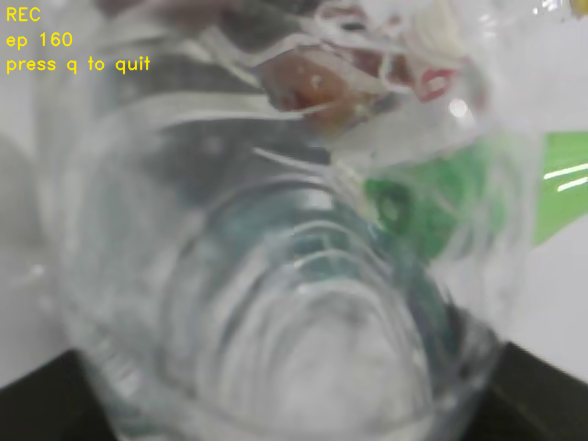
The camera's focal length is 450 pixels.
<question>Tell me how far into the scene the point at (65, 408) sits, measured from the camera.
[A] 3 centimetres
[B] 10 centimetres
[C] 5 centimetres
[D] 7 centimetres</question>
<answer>D</answer>
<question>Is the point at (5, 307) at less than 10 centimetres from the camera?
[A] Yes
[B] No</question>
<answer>B</answer>
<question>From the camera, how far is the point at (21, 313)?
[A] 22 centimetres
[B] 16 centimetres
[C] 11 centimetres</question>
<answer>B</answer>
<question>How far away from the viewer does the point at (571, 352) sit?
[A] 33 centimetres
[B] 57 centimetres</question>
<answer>A</answer>
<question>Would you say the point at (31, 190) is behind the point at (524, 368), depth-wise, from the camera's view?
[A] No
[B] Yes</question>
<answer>B</answer>
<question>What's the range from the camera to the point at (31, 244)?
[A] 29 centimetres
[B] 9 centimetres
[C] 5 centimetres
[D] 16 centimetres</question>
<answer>D</answer>
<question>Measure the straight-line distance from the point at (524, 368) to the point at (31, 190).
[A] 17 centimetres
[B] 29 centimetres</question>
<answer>A</answer>
